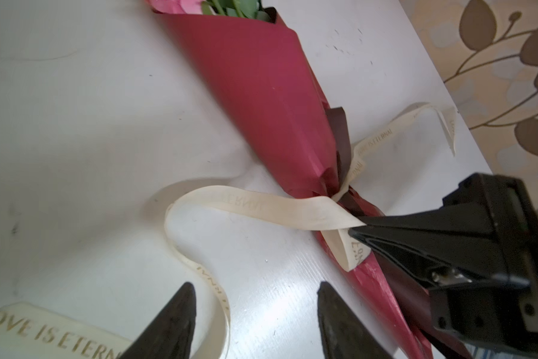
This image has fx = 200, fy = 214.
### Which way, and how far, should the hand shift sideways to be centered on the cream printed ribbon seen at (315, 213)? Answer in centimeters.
4.6 centimeters right

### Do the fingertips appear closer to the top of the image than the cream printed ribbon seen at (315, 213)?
no

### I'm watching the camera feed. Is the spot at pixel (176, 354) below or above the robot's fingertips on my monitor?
below

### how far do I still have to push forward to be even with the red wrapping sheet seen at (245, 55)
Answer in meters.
0.148 meters

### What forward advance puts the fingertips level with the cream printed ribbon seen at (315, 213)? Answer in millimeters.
66 millimeters

